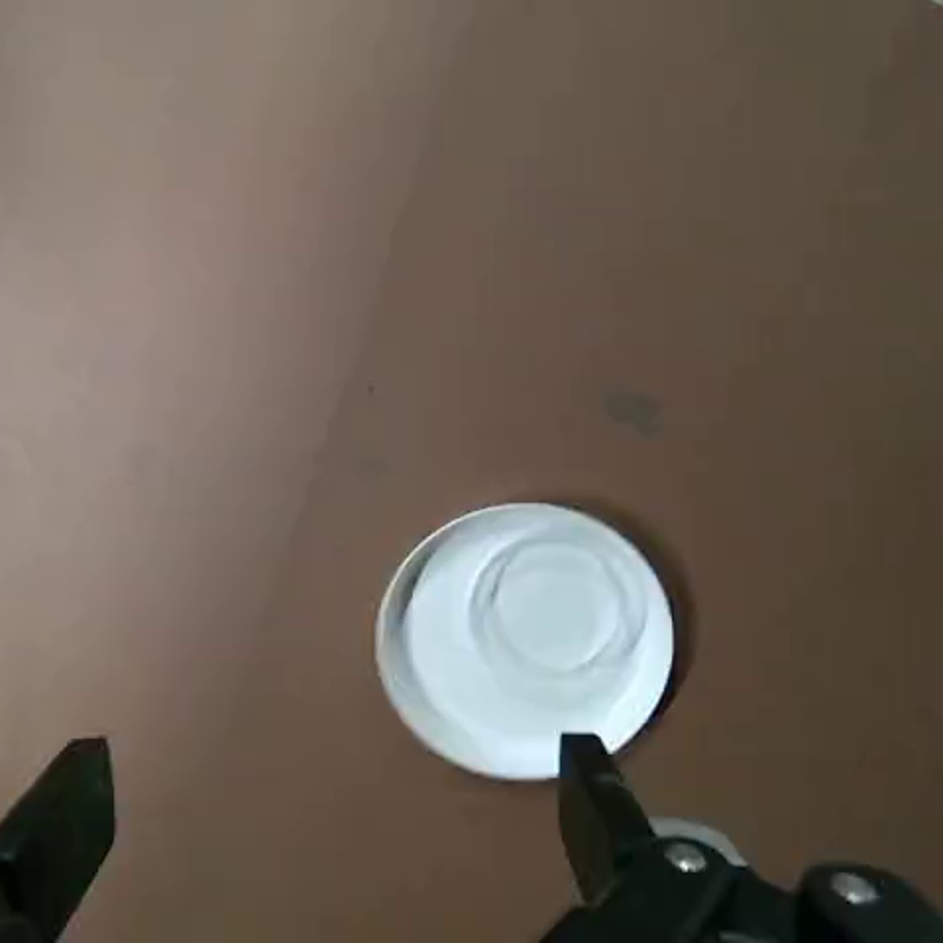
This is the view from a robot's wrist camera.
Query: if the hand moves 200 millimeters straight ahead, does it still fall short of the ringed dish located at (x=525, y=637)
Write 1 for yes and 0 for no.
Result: 1
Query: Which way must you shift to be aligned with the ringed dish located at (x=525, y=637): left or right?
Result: right
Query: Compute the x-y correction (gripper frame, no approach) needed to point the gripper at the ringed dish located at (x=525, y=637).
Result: right by 99 millimeters, down by 90 millimeters
